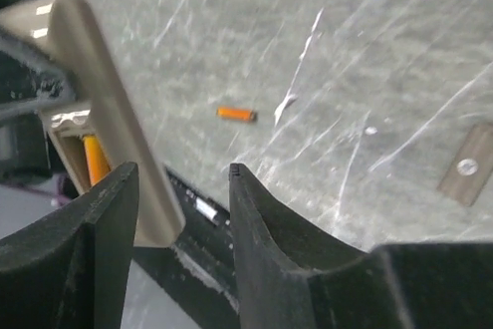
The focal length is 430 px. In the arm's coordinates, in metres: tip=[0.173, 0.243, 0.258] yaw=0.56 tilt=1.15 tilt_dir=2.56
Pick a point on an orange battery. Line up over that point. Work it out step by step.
Orange battery: at (244, 115)
Spot straight below the gripper: (411, 163)
Gap right in the image ~ -0.149 m
Gap up in the image ~ 0.048 m
Image right, in the arm's axes = (cos(yaw), sin(yaw)) = (cos(0.56), sin(0.56)) = (0.847, 0.531)
Image up, in the arm's axes = (-sin(yaw), cos(yaw)) = (-0.531, 0.847)
Move = gap right * image right + gap up * image up = -0.149 * (0.847, 0.531) + 0.048 * (-0.531, 0.847) = (-0.152, -0.038) m
New position = tip + move = (0.173, 0.243) + (-0.152, -0.038) = (0.021, 0.205) m
Length of the move = sqrt((-0.152)**2 + (-0.038)**2) = 0.157 m
Lined up before moving (within 0.02 m)? 0.157 >= 0.02, so no
